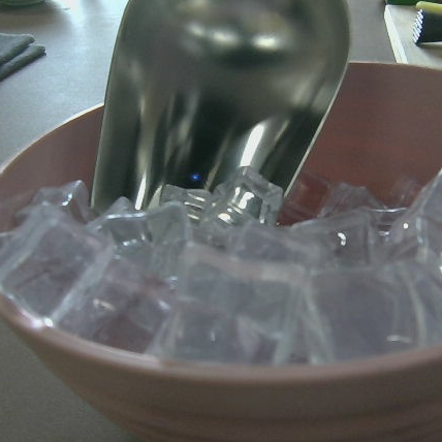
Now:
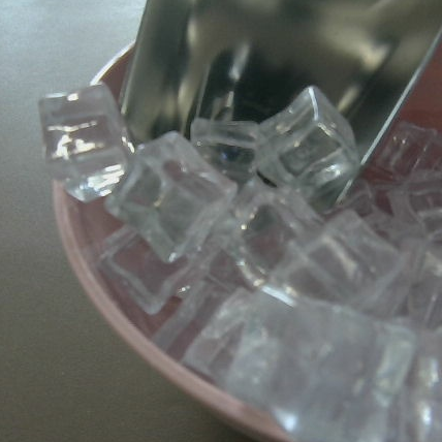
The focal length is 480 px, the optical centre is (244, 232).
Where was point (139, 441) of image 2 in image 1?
out of view
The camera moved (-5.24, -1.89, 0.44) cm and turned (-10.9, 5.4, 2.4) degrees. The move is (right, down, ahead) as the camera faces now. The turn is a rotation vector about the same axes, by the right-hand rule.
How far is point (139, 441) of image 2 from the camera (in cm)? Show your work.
In image 1: out of view, so can't triangulate
Depth by eye: about 18.1 cm
